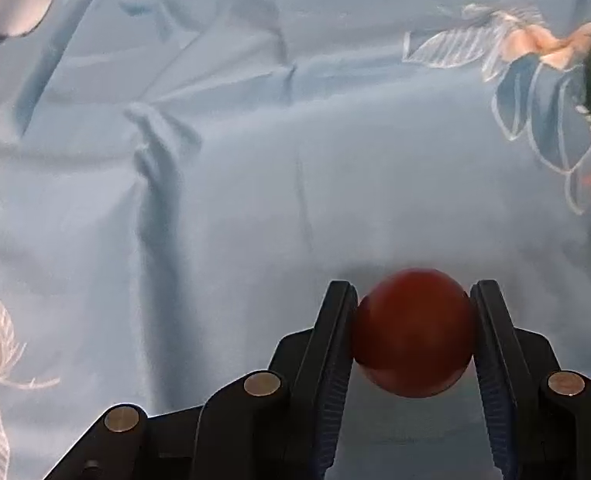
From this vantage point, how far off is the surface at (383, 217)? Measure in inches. approx. 10.5 in
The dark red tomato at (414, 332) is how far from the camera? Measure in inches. approx. 3.9 in
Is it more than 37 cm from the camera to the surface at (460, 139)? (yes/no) no
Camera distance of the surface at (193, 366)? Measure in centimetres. approx. 22.6 cm
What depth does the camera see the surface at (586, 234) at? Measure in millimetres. approx. 227 mm
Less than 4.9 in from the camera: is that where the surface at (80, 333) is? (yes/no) no
